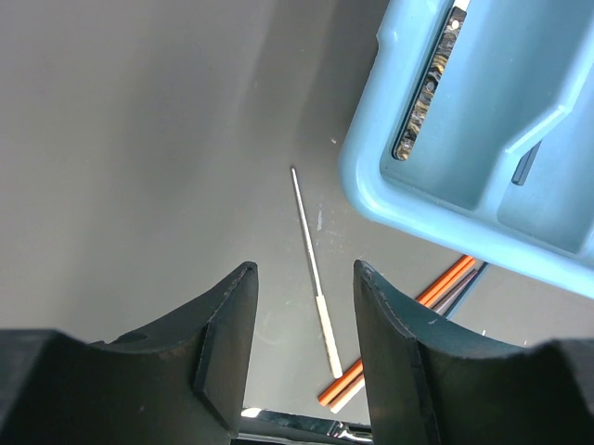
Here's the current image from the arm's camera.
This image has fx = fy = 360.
- required lateral move for the orange chopstick seen at (x=440, y=285): right
- the orange chopstick seen at (x=440, y=285) along-axis offset from fingertips: 9 cm
